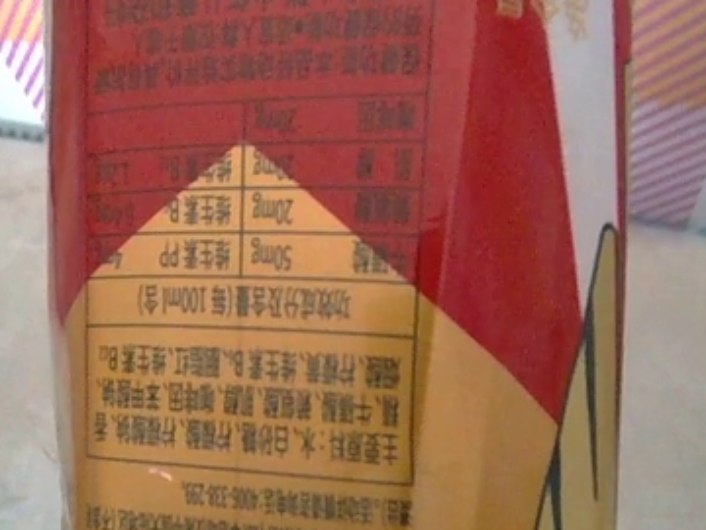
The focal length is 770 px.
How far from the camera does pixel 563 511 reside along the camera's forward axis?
0.067m

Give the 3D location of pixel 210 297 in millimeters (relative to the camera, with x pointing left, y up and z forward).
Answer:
(12, -3, 66)

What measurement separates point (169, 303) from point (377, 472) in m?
0.023

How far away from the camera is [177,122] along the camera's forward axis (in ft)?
0.222

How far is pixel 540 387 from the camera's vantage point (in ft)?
0.216

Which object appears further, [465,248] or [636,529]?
[636,529]

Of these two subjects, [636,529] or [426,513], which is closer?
[426,513]

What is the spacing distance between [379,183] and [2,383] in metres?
0.445

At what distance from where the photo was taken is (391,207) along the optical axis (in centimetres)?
6.4

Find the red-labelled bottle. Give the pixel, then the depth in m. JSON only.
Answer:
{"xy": [289, 254], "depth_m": 0.065}

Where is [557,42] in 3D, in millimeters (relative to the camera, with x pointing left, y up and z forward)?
(-17, 19, 68)

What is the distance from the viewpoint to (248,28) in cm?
6.7

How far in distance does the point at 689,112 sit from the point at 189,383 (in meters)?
0.378

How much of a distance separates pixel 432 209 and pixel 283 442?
0.023 metres

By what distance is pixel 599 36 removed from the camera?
7.0 cm

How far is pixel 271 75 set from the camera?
67 millimetres

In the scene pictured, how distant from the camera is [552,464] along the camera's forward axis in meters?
0.066

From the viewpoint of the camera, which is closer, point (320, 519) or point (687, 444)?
point (320, 519)
